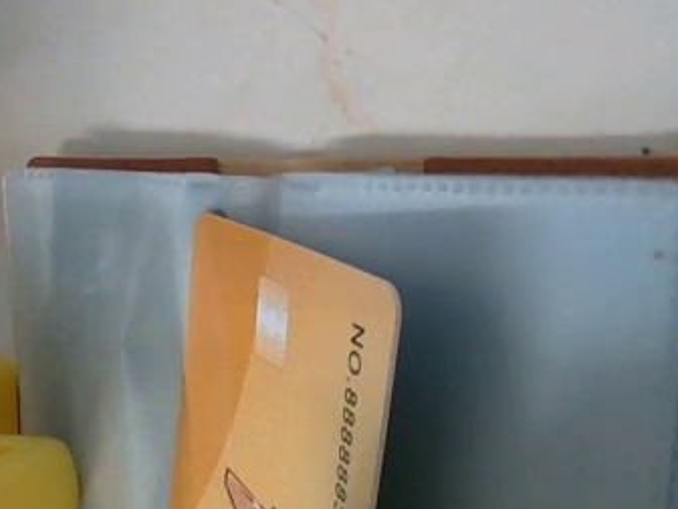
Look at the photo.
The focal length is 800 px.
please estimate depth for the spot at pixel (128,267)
0.133 metres.

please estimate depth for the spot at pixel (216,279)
0.115 metres.

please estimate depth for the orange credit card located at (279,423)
0.103 metres.

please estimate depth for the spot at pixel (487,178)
0.094 metres.

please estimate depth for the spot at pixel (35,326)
0.151 metres.

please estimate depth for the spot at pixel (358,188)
0.105 metres.

